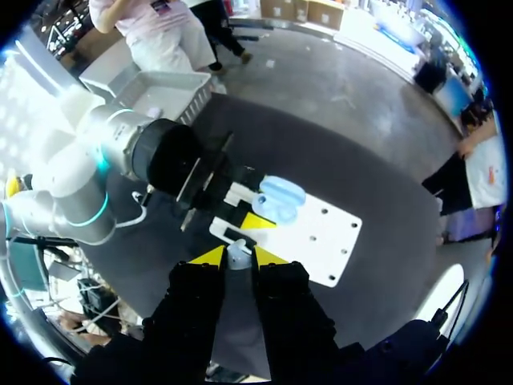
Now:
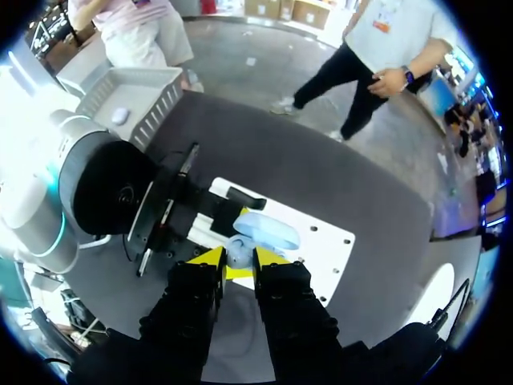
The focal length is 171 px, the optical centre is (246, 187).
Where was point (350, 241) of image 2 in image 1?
[357, 225]
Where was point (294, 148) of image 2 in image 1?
[308, 143]
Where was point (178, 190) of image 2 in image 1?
[218, 164]
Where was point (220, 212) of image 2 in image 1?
[250, 181]
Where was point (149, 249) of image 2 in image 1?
[193, 208]
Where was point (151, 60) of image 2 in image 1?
[177, 64]
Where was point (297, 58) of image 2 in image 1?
[315, 59]
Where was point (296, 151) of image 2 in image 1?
[310, 145]
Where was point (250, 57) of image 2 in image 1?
[269, 59]
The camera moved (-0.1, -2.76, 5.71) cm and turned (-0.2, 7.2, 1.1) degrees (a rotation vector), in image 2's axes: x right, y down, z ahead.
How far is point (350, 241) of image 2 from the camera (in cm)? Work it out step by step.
Match in image 1: (357, 225)
Lens distortion: too large to triangulate
Estimated depth ≈ 27.1 cm
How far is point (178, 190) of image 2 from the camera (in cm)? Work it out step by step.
Match in image 1: (218, 164)
Lens distortion: small
With the camera's turn undone = (218, 164) rotated by (0.2, -7.2, -1.1) degrees = (195, 163)
Disparity in y = 163 - 190 = -27 px
Pixels from centre = 163 - 187 = -24 px
Depth = (focal length × move down - pixels from centre × move ahead) / disparity = (171 × (-2.76) - (-24) × 5.71) / (-27) = (-471.96 - (-137.04)) / (-27) = -334.92 / (-27) = 12.4 cm
